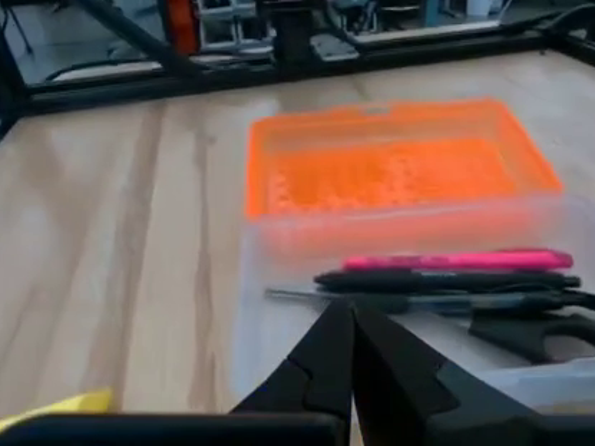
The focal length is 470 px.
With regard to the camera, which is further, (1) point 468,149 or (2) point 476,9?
(2) point 476,9

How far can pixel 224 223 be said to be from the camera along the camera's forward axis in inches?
14.04

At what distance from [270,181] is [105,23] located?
326 millimetres

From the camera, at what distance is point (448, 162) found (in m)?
0.390

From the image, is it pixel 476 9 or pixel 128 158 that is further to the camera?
pixel 476 9

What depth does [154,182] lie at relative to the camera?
0.417 m

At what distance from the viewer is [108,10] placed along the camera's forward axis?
1.763 ft

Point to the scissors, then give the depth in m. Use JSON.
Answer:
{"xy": [554, 327], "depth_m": 0.225}

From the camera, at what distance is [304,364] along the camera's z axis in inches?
2.77

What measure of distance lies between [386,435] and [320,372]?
1.7 cm

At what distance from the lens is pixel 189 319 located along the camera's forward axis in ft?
0.901

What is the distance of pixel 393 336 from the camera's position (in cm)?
8.3

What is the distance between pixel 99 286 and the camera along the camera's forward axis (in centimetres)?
30.6

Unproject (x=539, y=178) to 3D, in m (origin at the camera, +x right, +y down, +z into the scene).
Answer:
(0.175, -0.032, 0.331)

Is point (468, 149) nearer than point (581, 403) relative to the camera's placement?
No

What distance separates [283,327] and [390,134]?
0.224m

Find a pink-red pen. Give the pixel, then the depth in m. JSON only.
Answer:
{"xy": [452, 260], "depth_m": 0.275}

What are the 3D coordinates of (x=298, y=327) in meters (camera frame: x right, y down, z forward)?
(0.001, 0.059, 0.257)

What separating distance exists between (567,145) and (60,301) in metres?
0.433
